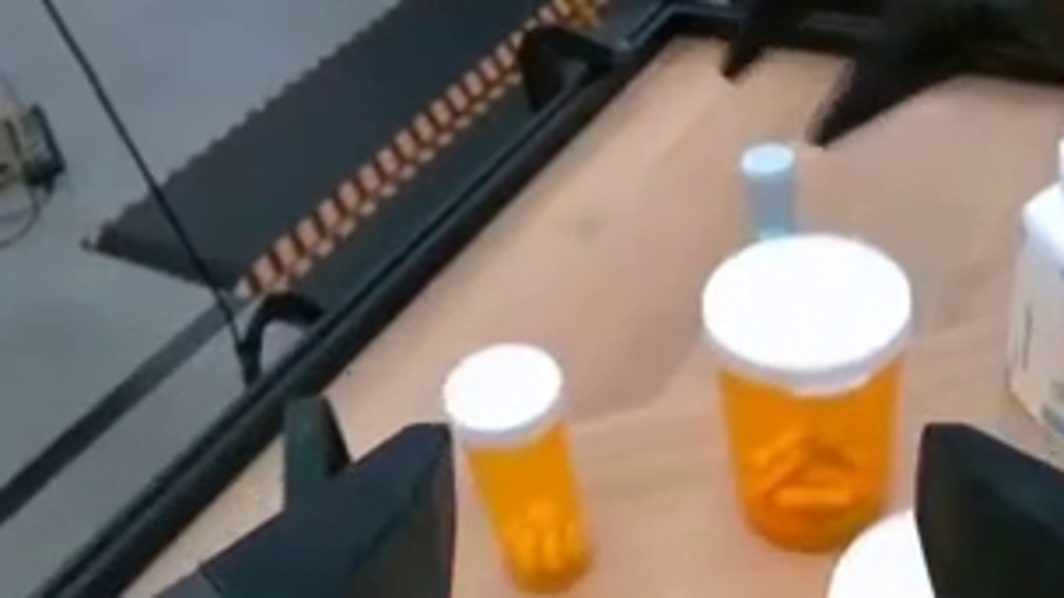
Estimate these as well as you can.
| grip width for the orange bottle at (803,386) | 3.8 centimeters. |
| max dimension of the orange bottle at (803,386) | 7.6 centimeters. |
